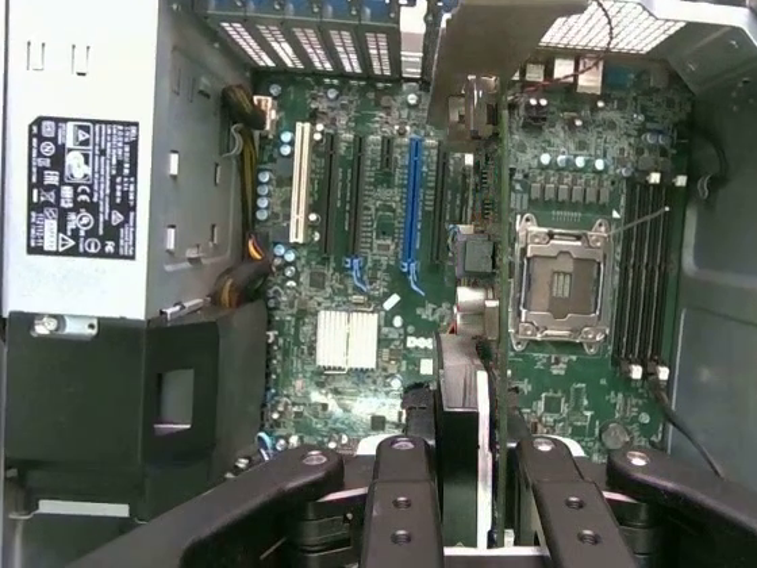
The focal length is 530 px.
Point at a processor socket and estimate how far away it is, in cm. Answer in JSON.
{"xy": [563, 269], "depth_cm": 40.0}
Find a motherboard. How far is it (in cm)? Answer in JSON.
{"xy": [368, 199], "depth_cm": 39.5}
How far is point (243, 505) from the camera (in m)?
0.086
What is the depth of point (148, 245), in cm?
25.1
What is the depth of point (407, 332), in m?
0.400
